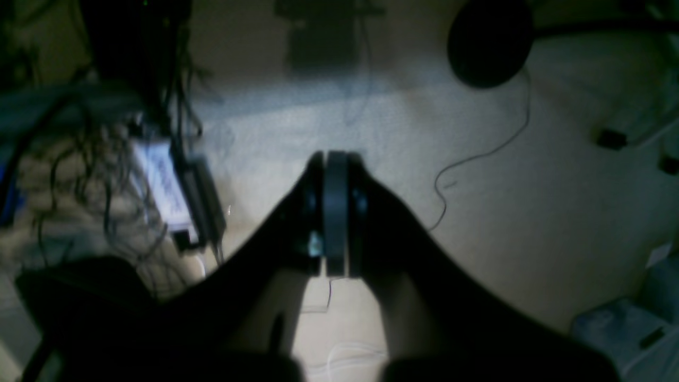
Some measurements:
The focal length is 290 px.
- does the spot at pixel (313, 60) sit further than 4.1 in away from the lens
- yes
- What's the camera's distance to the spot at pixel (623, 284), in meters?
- ~0.45 m
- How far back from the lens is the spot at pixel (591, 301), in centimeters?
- ~45 cm
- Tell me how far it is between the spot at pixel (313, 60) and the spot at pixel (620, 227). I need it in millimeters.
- ~469 mm
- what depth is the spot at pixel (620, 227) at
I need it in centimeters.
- ~40 cm
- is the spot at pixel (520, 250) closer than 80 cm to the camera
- yes
